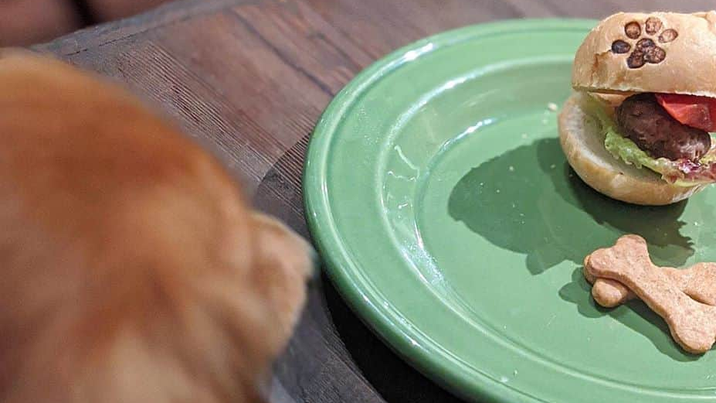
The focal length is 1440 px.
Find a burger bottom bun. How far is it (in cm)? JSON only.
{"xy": [611, 165], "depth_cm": 58.0}
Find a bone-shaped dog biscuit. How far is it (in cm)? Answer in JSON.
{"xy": [661, 294], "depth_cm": 53.4}
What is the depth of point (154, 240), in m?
0.34
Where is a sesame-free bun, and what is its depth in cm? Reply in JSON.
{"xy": [667, 56], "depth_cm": 55.3}
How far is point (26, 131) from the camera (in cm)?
34.6
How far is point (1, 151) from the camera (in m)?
0.34
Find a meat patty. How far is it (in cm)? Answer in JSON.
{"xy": [660, 129], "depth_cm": 57.3}
